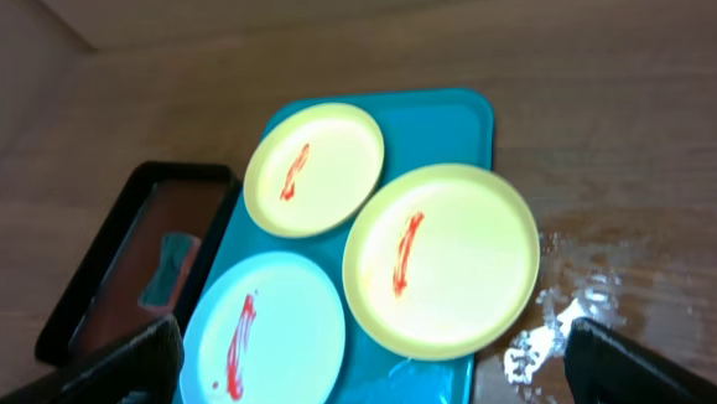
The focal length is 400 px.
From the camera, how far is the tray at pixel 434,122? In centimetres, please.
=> 48.7
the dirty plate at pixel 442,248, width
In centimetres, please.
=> 18.5
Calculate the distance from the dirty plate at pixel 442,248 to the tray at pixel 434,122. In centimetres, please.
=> 16.6
